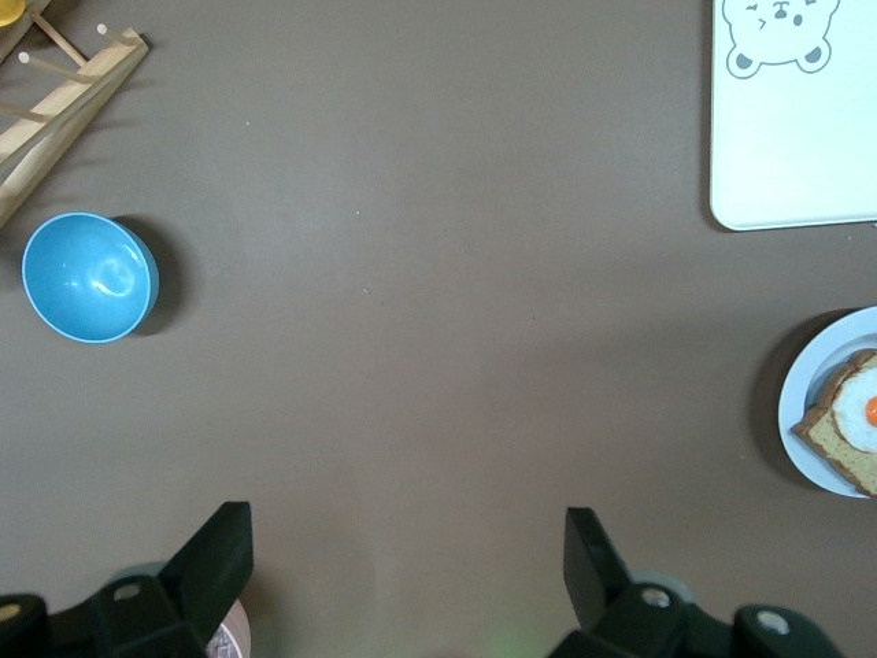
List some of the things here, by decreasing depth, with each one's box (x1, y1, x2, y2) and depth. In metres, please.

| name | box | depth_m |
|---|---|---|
| blue bowl | [22, 212, 159, 343] | 0.591 |
| white plate | [778, 307, 877, 498] | 0.577 |
| bread slice | [792, 350, 877, 498] | 0.569 |
| wooden rack | [0, 0, 148, 228] | 0.547 |
| white bear tray | [710, 0, 877, 230] | 0.546 |

